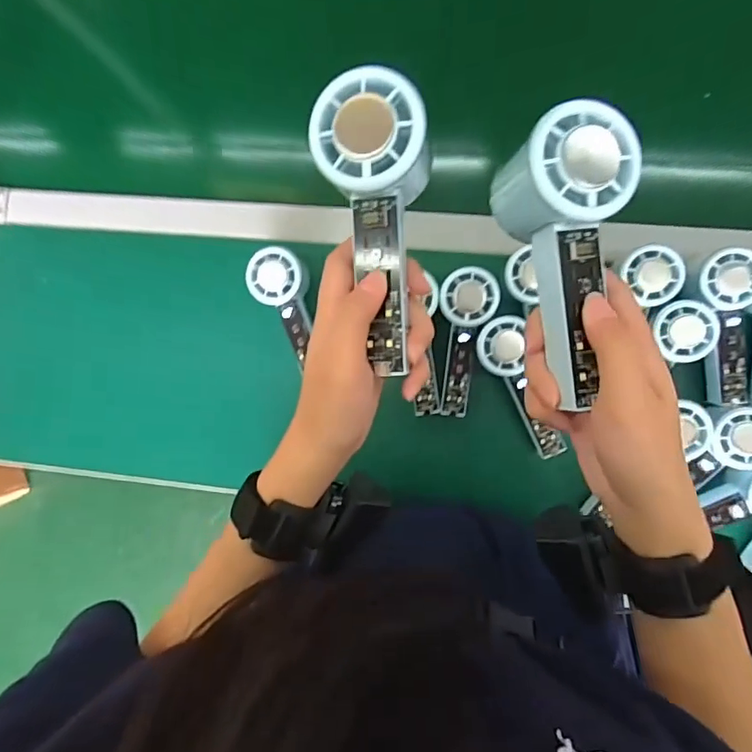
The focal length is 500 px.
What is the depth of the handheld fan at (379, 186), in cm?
28.2
